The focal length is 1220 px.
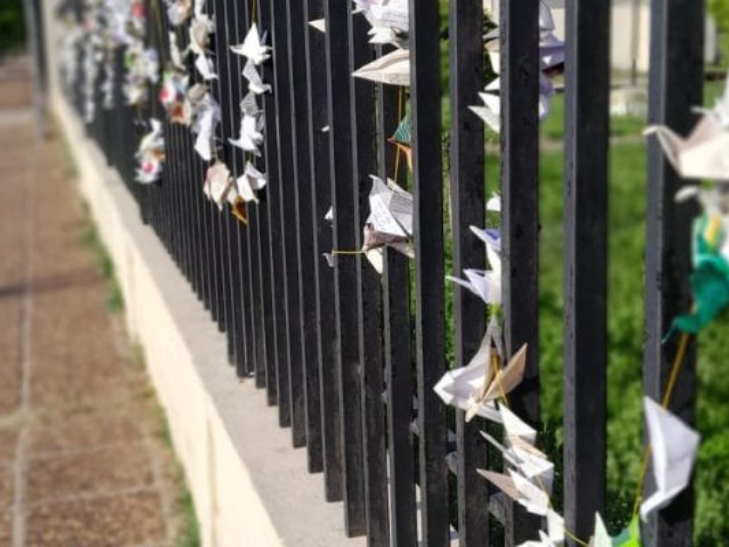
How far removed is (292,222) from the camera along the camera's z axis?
102 inches

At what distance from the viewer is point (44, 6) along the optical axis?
21563 millimetres

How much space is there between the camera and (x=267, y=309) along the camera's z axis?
2854mm

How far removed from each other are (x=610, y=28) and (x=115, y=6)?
5020mm

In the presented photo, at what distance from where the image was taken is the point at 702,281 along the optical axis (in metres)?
1.22

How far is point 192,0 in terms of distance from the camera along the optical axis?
3482 mm

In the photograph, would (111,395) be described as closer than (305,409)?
No

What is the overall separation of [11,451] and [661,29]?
13.1 feet

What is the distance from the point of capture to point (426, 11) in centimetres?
175

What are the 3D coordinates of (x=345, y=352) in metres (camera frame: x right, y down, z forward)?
(-0.04, 0.15, 2.30)

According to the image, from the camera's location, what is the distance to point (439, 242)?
1.86 m

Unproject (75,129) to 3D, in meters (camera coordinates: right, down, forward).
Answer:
(-3.13, -1.57, 13.18)

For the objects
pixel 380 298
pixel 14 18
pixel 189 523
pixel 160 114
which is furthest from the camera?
pixel 14 18

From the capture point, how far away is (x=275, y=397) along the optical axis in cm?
295

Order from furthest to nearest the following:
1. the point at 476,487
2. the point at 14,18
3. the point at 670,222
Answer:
the point at 14,18 > the point at 476,487 > the point at 670,222

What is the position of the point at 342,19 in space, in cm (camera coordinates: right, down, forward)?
(-4, -44, 212)

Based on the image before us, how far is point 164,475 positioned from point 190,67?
156 cm

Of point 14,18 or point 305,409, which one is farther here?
point 14,18

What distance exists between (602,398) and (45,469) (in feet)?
11.2

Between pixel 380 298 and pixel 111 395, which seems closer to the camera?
pixel 380 298

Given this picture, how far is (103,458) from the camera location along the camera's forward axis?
4.61 metres

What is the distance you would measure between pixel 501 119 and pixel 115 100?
19.0 feet

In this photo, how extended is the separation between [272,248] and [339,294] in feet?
1.50
